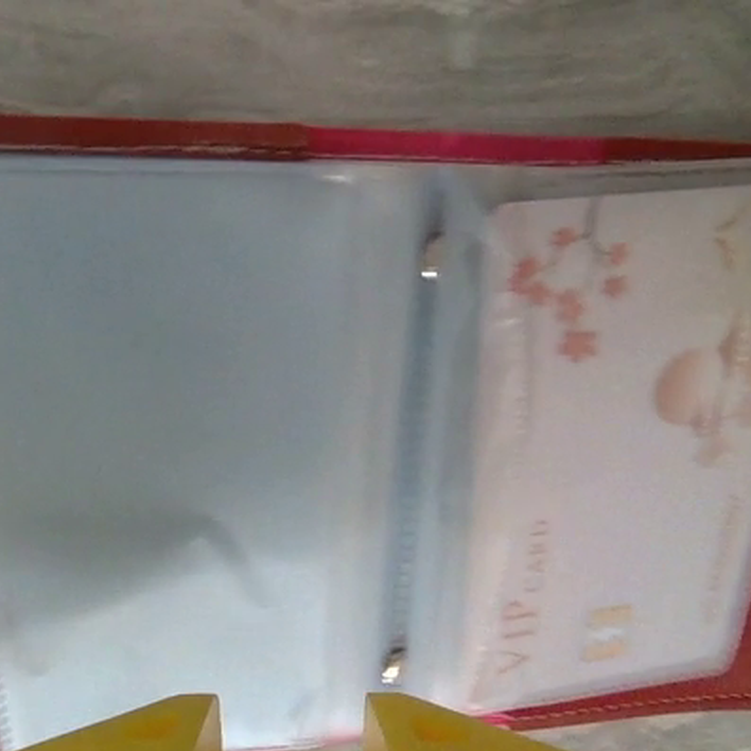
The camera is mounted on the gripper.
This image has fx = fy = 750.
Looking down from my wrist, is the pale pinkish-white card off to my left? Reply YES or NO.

NO

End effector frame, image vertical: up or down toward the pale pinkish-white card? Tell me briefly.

Head up to aim at the pale pinkish-white card.

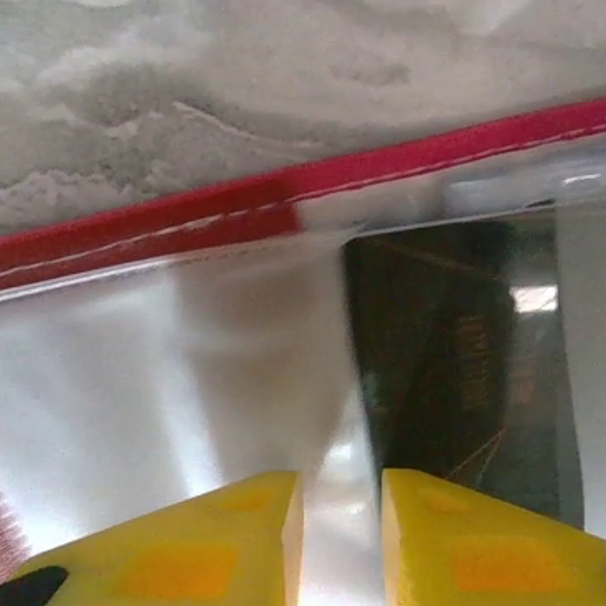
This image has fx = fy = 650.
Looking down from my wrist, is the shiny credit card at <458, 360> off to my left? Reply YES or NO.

NO

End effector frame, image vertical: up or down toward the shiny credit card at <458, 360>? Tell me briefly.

Head up to aim at the shiny credit card at <458, 360>.

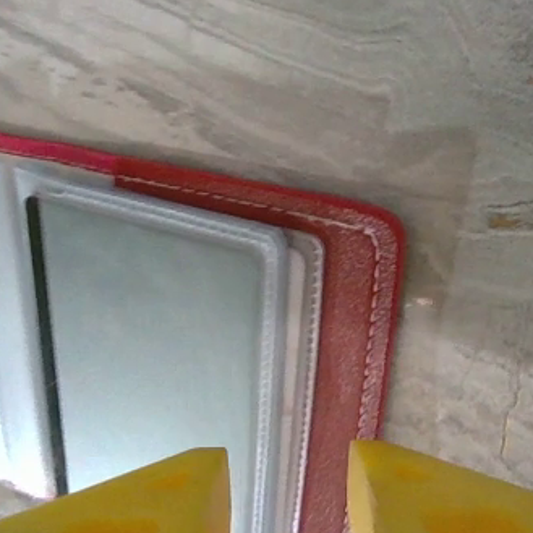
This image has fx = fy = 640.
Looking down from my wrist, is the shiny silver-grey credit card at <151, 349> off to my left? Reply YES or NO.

YES

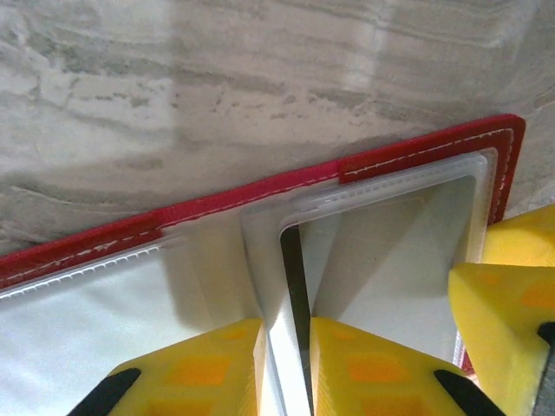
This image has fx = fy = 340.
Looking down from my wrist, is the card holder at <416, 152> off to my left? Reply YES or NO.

NO

